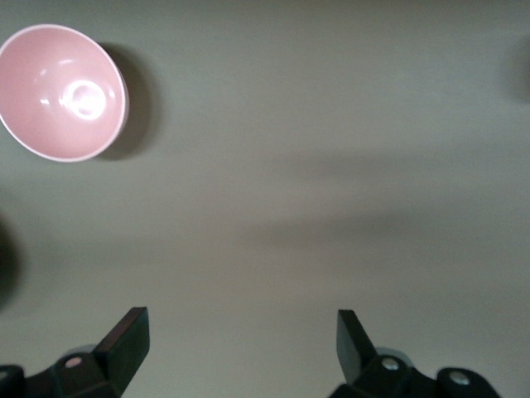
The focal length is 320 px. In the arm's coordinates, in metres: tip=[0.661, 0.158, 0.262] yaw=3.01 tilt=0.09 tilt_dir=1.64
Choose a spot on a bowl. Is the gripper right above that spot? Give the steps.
Bowl: at (62, 92)
Where the gripper would land: (253, 206)
Gap right in the picture ~ -0.219 m
Gap up in the picture ~ 0.144 m
Picture right, in the arm's axes = (cos(yaw), sin(yaw)) = (cos(3.01), sin(3.01)) = (-0.991, 0.131)
Picture up, in the arm's axes = (-sin(yaw), cos(yaw)) = (-0.131, -0.991)
Move = gap right * picture right + gap up * picture up = -0.219 * (-0.991, 0.131) + 0.144 * (-0.131, -0.991) = (0.198, -0.171) m
Target = tip + move = (0.661, 0.158) + (0.198, -0.171) = (0.859, -0.013) m
Length of the move = sqrt(0.198**2 + (-0.171)**2) = 0.262 m
Lined up (within 0.02 m)? 0.262 >= 0.02, so no
